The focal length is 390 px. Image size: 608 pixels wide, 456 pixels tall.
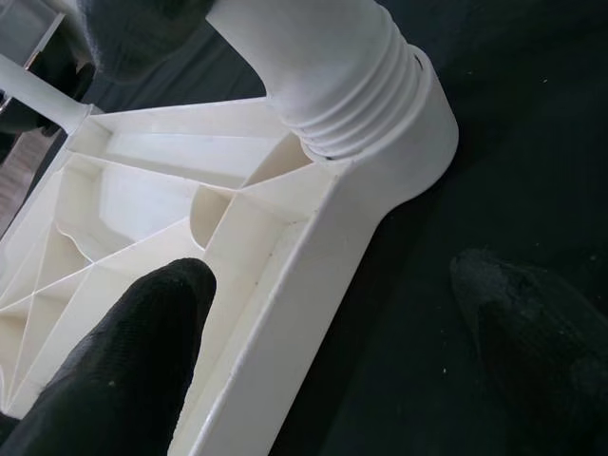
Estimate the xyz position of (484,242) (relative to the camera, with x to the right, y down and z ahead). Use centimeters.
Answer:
(6.6, 0.6, 14.4)

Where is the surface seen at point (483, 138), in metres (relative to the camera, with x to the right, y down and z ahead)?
(0.076, -0.038, 0.166)

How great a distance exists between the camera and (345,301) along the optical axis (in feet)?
0.566

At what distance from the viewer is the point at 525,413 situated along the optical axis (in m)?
0.070

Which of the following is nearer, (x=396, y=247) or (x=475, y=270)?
(x=475, y=270)

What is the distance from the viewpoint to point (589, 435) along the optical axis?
58 mm

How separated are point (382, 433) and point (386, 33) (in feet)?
0.455

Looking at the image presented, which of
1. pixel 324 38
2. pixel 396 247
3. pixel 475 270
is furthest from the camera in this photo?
pixel 396 247

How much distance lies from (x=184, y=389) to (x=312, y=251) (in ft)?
0.256

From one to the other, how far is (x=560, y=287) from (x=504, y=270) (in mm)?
11

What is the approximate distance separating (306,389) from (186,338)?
0.324 feet

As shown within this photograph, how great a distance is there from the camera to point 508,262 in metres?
0.082

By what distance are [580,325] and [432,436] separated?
0.273 feet

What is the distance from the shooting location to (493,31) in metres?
0.192

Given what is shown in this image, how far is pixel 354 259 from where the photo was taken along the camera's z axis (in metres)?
0.169

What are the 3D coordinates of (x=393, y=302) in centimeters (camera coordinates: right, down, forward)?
(3.5, 3.1, 15.7)

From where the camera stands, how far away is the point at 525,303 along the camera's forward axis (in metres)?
0.070

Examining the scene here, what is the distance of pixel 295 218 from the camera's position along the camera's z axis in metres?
0.197

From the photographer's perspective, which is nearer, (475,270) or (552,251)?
(475,270)

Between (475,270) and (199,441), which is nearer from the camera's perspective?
(475,270)

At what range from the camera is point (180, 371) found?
3.05 inches

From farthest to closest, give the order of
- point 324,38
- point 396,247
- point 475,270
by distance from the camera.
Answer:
point 396,247
point 324,38
point 475,270

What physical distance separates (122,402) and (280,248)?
0.470 feet
